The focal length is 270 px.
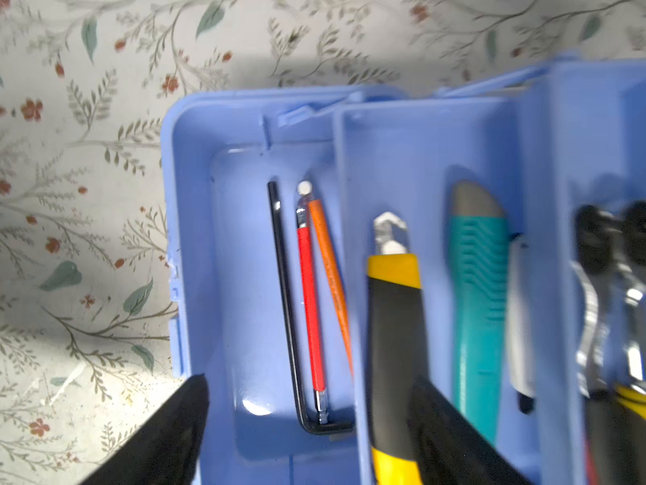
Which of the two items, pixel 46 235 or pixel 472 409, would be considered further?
pixel 46 235

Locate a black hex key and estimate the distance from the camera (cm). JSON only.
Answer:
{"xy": [285, 294], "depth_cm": 22.7}

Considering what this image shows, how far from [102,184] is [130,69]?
3.56 inches

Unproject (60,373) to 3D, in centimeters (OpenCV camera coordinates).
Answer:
(-21.2, 9.9, 20.9)

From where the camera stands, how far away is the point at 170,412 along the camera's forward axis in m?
0.073

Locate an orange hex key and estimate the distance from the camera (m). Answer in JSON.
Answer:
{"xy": [332, 277], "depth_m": 0.229}

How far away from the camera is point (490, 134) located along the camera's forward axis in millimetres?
166

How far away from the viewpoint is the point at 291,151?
22.7 centimetres

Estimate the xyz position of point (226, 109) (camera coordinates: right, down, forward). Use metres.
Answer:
(-0.058, -0.074, 0.157)

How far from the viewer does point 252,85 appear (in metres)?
0.224

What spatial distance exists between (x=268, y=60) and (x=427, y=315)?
222mm

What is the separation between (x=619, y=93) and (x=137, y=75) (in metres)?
0.307

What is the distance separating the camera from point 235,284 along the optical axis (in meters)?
0.224

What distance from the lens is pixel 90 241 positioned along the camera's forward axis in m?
0.209

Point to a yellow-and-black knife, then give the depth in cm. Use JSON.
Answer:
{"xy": [394, 319], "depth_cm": 15.3}

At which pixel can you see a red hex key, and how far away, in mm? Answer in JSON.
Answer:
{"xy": [311, 310], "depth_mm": 226}

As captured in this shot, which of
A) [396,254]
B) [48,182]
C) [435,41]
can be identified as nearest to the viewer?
[396,254]

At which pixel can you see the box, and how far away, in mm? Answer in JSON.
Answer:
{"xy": [186, 168], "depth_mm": 167}

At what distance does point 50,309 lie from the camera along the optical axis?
20.7 cm

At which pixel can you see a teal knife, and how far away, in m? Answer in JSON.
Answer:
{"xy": [478, 303], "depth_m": 0.161}

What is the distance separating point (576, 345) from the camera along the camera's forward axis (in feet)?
0.438

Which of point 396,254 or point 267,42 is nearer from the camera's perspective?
point 396,254

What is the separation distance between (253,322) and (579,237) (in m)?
0.210
